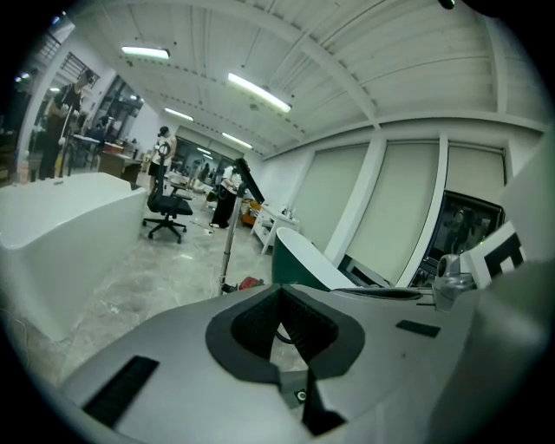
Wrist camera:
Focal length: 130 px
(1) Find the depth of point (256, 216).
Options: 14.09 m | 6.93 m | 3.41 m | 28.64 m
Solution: 3.41 m
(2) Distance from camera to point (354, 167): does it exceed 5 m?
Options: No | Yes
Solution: No
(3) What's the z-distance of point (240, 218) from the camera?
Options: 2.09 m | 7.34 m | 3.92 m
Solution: 3.92 m
